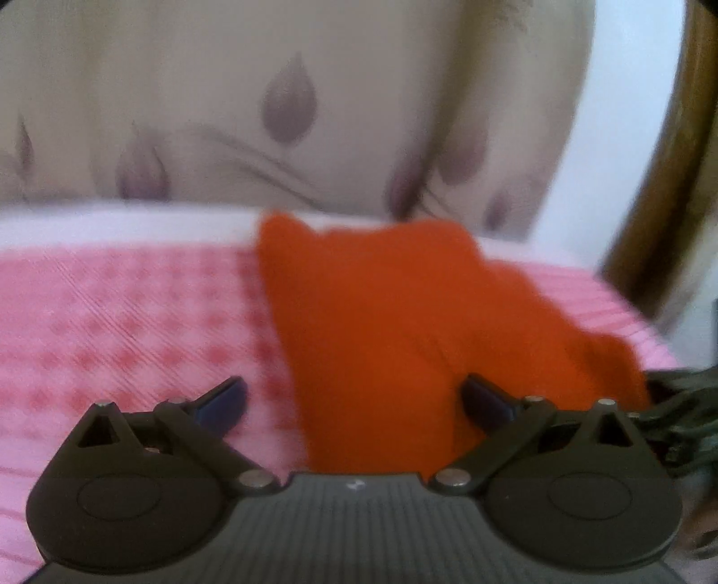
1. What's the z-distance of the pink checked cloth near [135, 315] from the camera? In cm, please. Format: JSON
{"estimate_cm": 16.4}
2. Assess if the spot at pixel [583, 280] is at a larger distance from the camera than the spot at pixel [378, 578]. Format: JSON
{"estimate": true}
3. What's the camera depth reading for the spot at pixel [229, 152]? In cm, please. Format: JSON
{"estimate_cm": 23.4}
